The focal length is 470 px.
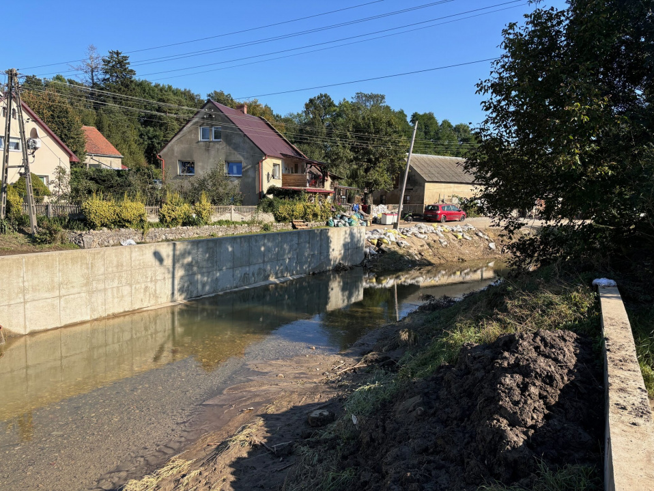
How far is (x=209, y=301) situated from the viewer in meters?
17.5

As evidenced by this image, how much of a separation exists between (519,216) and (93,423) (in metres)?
12.0

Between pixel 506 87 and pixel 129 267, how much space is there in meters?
12.2

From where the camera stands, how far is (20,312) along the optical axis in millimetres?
12210

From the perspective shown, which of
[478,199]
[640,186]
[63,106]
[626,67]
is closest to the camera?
[640,186]

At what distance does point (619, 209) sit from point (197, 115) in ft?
114

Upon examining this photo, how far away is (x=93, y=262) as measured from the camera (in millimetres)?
13914

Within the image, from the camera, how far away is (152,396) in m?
9.20

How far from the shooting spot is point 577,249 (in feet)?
34.6

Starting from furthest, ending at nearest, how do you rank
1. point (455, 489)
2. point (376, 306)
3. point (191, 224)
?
point (191, 224) → point (376, 306) → point (455, 489)

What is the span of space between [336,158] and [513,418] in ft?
156

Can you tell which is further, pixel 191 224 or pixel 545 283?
pixel 191 224

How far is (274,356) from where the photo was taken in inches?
464

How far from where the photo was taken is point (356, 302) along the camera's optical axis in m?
19.1

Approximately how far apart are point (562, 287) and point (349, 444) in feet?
15.9

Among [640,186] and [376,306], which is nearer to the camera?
[640,186]

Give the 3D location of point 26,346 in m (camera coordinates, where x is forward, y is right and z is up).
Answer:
(11.78, -7.52, -2.53)

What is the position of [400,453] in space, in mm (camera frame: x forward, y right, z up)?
(4612, 720, -2035)

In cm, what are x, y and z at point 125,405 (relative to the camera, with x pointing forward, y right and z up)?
(879, -377, -298)

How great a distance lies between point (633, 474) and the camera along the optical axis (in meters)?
3.11

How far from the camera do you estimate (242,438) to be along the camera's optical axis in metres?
6.47

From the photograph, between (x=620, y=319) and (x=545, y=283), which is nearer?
(x=620, y=319)

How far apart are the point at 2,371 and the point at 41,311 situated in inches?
101
